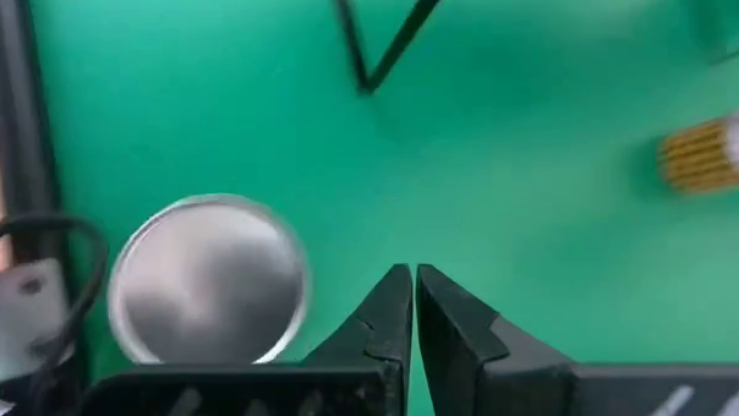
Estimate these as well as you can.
Operator: Compute the depth of point (137, 88) in camera coordinates. Round it.
Robot: Approximately 23 cm.
Operator: Which sits further from the lens, point (37, 324) or point (286, 29)?
Robot: Point (286, 29).
Operator: Would point (340, 283) be farther from the viewpoint than point (28, 258)?
Robot: Yep.
